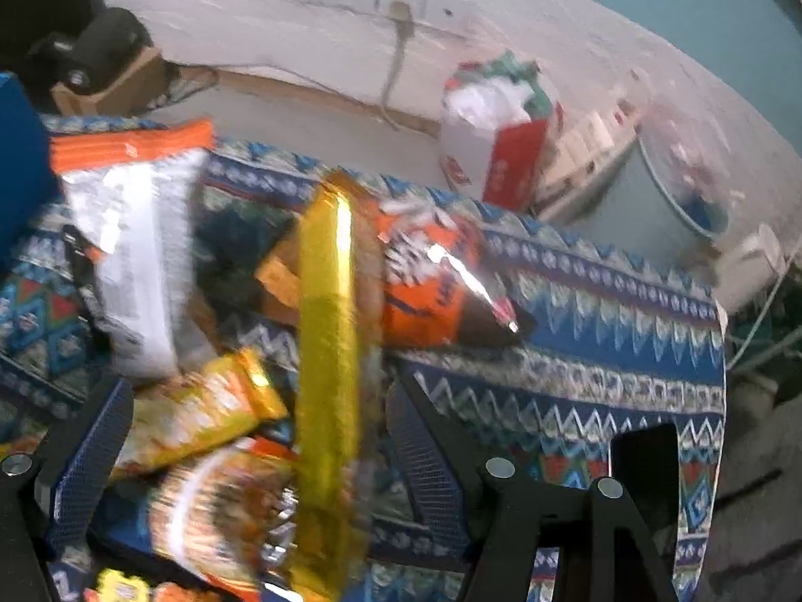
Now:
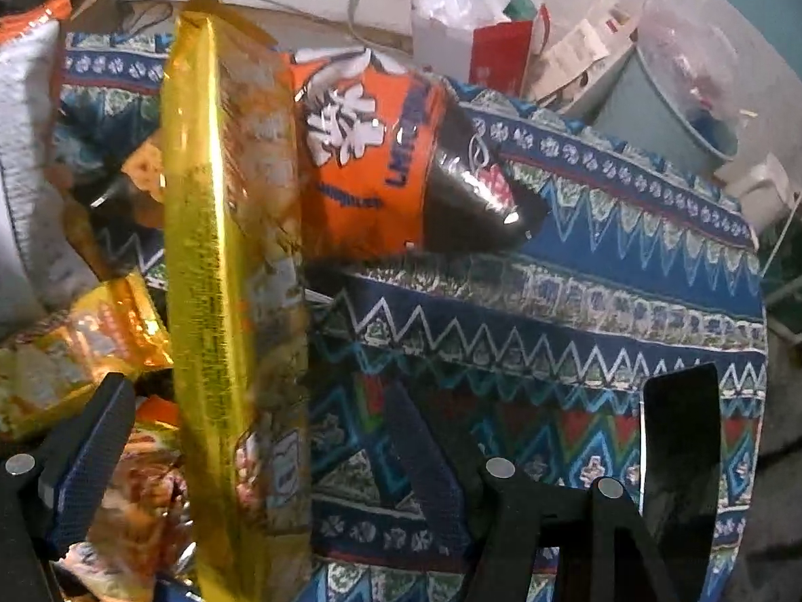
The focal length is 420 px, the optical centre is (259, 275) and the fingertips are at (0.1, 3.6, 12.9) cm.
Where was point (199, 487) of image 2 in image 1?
[307, 502]
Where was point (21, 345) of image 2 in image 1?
[159, 398]
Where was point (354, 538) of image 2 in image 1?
[393, 545]
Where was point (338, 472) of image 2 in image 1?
[383, 496]
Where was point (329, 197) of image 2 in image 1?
[395, 306]
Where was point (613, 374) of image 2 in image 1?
[587, 430]
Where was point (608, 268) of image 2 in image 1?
[588, 351]
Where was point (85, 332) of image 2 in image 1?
[214, 391]
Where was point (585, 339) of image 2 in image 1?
[566, 404]
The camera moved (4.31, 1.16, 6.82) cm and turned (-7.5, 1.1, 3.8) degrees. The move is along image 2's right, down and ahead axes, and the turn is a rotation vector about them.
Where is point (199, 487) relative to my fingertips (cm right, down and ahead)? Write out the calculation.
Same point in image 1: (307, 502)
Lens distortion: too large to triangulate
Depth by eye ≈ 11.4 cm
Right of the camera ≈ -1.8 cm
Down from the camera ≈ 6.4 cm
From the fingertips = (right, down, depth) - fingertips = (-1.8, 6.4, 11.4) - (0.1, 3.6, 12.9) = (-1.9, 2.8, -1.5) cm
Between the fingers? no
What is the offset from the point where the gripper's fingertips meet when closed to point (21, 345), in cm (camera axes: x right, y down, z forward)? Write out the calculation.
Same point in image 1: (159, 398)
Lens distortion: too large to triangulate
Depth by eye ≈ 15.0 cm
Right of the camera ≈ -9.7 cm
Down from the camera ≈ 2.9 cm
From the fingertips = (right, down, depth) - fingertips = (-9.7, 2.9, 15.0) - (0.1, 3.6, 12.9) = (-9.8, -0.7, 2.1) cm
Between the fingers? no
